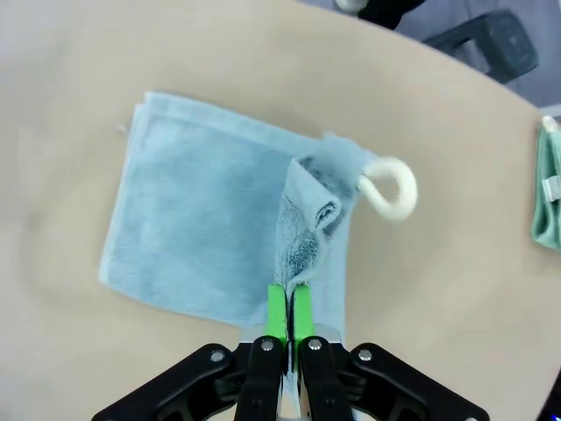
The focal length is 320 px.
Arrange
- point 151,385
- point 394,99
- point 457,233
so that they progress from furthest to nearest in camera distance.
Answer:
point 457,233
point 394,99
point 151,385

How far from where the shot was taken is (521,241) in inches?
12.56

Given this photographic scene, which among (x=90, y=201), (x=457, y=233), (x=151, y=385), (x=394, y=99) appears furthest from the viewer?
(x=457, y=233)

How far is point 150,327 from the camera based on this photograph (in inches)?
10.51

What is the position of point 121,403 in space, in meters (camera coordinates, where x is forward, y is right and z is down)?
(0.075, -0.048, 0.056)

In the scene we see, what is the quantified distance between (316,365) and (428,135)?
270 mm

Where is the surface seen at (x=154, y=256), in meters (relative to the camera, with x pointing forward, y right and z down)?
(0.261, -0.111, 0.035)

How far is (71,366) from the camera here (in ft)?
0.847

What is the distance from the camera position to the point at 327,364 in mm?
93

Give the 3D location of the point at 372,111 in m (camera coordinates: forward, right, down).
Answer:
(0.278, 0.085, -0.098)

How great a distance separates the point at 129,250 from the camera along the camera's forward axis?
0.846ft

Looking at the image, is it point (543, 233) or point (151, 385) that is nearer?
point (151, 385)

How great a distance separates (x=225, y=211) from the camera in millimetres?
266

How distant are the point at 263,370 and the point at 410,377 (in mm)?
47

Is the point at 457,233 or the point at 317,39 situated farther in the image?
the point at 457,233

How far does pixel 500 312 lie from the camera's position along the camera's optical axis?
32.4cm

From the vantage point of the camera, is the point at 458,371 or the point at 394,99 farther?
the point at 458,371

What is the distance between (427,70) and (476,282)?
0.242 m

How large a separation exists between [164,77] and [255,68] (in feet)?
0.269

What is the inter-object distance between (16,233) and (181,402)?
0.288 metres

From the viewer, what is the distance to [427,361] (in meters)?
0.313

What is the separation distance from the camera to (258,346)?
10.1 centimetres

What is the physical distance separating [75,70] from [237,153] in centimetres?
18.4
